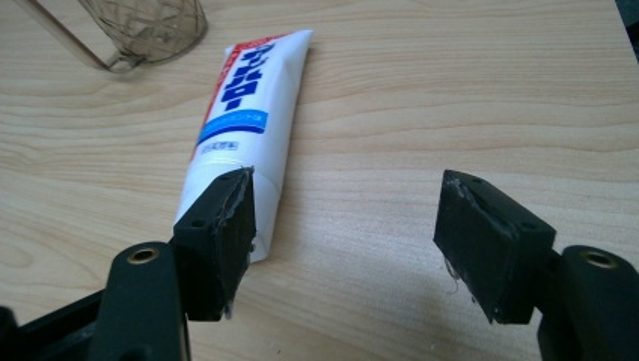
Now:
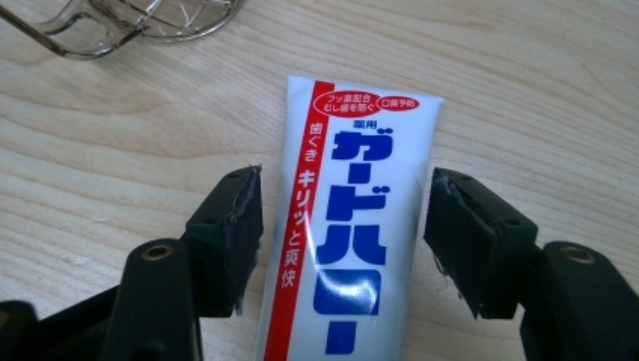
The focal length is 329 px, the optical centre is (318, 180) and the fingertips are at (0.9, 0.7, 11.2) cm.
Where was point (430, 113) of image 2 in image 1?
[299, 38]
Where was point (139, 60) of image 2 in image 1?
[150, 75]
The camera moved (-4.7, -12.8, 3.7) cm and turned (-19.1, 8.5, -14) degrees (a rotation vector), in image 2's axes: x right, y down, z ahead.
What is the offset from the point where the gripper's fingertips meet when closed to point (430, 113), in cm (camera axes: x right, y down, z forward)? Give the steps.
Same point in image 1: (299, 38)
Lens distortion: small
With the camera's turn undone = (299, 38) rotated by (19.1, -8.5, 14) degrees = (299, -131)
Parallax in y = -131 - 113 = -244 px
Pixels from centre = -131 - 180 = -311 px
Depth = (focal length · move down - pixels from centre · move ahead) / parallax = (329 · (-12.8) - (-311) · 3.7) / (-244) = (-4211.2 - (-1150.7)) / (-244) = -3060.5 / (-244) = 12.5 cm
Right of the camera = (x - centre x) · depth / focal length = (430 - 318) · 12.5 / 329 = 4.3 cm
Down from the camera = (y - centre y) · depth / focal length = (113 - 180) · 12.5 / 329 = -2.5 cm
From the fingertips = (right, down, depth) - fingertips = (4.3, -2.5, 12.5) - (0.9, 0.7, 11.2) = (3.4, -3.2, 1.3) cm
Would closing now pinch that exact spot? no
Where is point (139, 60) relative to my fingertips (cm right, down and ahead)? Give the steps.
Same point in image 1: (150, 75)
Lens distortion: small
With the camera's turn undone = (150, 75) rotated by (19.1, -8.5, 14) degrees = (92, -148)
Parallax in y = -148 - 60 = -208 px
Pixels from centre = -148 - 180 = -328 px
Depth = (focal length · move down - pixels from centre · move ahead) / parallax = (329 · (-12.8) - (-328) · 3.7) / (-208) = (-4211.2 - (-1213.6)) / (-208) = -2997.6 / (-208) = 14.4 cm
Right of the camera = (x - centre x) · depth / focal length = (139 - 318) · 14.4 / 329 = -7.8 cm
Down from the camera = (y - centre y) · depth / focal length = (60 - 180) · 14.4 / 329 = -5.3 cm
From the fingertips = (right, down, depth) - fingertips = (-7.8, -5.3, 14.4) - (0.9, 0.7, 11.2) = (-8.7, -6.0, 3.2) cm
Would closing now pinch that exact spot? no
